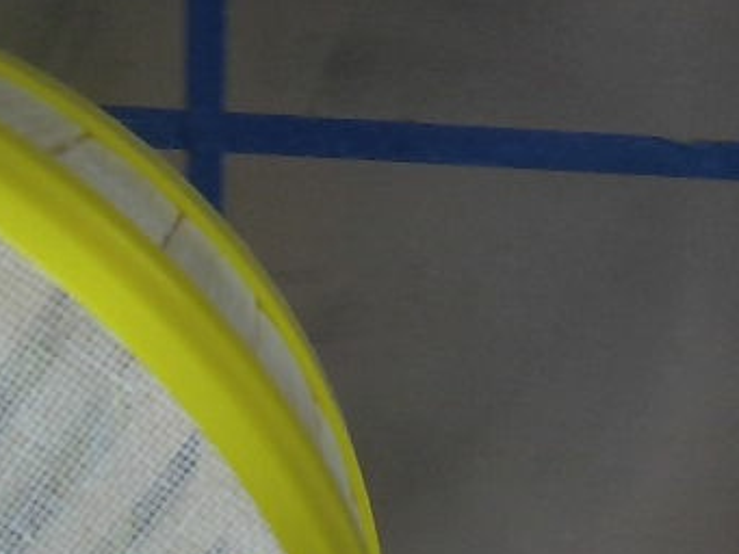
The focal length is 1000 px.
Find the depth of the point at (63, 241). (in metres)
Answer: 0.100
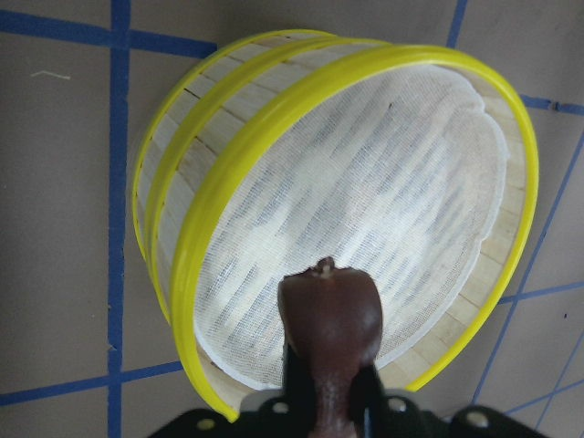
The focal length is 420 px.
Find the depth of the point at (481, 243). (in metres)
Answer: 0.292
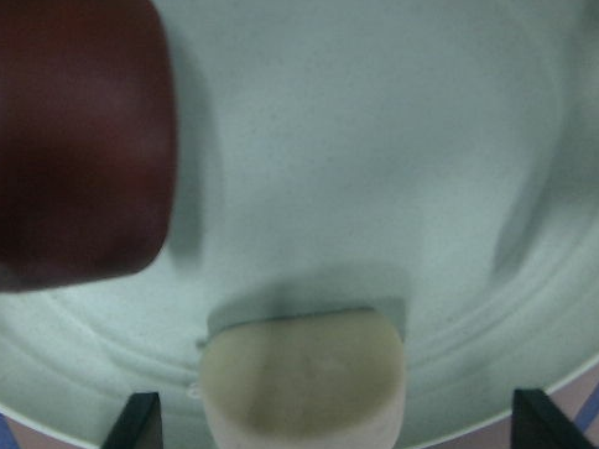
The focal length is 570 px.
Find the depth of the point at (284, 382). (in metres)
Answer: 0.171
